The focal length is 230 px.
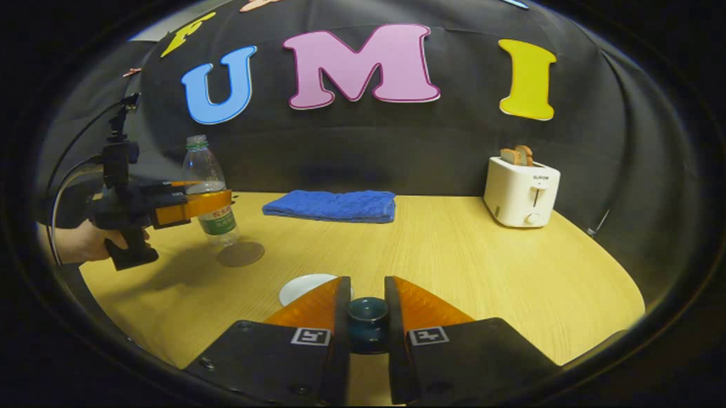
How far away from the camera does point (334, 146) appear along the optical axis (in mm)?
577

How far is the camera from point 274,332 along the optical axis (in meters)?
0.068

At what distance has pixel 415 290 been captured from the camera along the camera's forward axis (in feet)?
0.389

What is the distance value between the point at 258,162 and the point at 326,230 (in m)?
0.373

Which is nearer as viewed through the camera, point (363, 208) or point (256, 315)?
point (256, 315)

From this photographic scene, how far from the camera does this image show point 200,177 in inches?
10.68

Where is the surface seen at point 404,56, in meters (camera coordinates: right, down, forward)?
(0.095, -0.388, 0.411)

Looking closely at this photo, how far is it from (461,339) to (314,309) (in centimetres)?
6.9

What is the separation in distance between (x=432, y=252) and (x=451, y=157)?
31.5 cm

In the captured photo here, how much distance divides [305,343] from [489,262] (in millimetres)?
348

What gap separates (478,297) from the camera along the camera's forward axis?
0.247m

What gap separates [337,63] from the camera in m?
0.442

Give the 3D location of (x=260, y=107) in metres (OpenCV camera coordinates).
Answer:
(-0.291, -0.307, 0.535)

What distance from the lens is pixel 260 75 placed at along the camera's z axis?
0.477 metres

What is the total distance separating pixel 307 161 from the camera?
2.015 ft

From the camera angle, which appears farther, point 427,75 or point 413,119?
point 413,119

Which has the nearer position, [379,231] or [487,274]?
[487,274]
